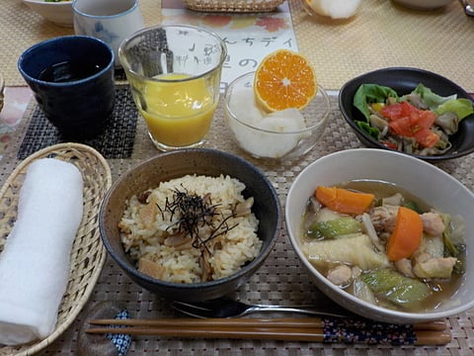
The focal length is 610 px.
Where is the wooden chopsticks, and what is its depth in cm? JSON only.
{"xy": [281, 329], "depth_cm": 36.1}
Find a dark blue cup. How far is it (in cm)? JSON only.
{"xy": [72, 83], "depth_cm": 44.1}
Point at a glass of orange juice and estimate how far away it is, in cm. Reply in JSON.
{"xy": [175, 81], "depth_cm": 44.2}
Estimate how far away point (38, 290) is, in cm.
35.1
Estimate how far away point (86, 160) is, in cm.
44.7
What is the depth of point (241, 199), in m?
0.410
